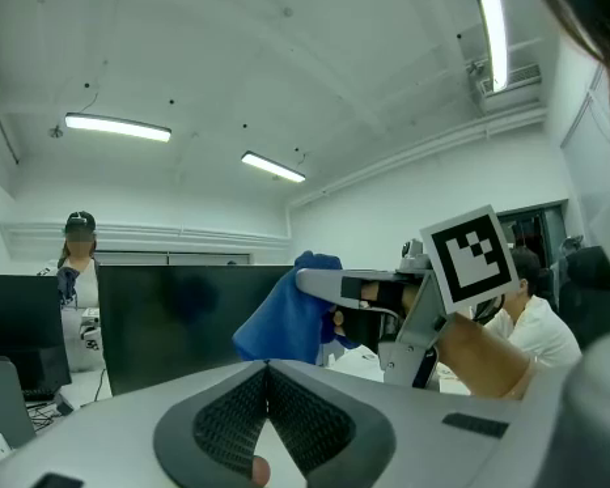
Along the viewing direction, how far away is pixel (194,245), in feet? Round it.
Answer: Looks like 10 ft.
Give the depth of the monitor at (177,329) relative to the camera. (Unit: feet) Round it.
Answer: Around 1 ft.
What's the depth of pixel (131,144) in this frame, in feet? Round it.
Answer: About 7 ft from the camera.
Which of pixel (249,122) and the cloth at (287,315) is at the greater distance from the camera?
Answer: Pixel (249,122) is the farther one.
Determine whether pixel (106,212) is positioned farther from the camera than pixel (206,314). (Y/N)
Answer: Y
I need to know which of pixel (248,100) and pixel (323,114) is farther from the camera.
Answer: Pixel (323,114), I'd say.
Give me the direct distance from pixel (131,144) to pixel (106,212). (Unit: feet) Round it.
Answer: My estimate is 4 ft.
